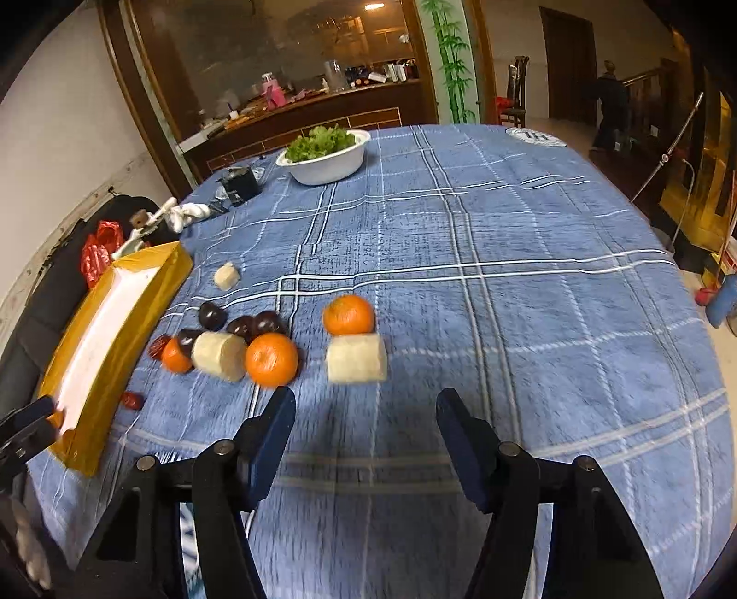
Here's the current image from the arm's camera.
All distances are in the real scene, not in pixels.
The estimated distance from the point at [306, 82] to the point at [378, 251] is 123.9 cm.
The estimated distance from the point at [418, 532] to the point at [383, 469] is 4.0 cm.
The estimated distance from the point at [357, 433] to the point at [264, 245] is 24.4 cm.
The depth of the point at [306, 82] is 92.8 cm.
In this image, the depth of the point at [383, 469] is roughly 13.6 cm.
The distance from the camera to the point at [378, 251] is 25.2 cm.
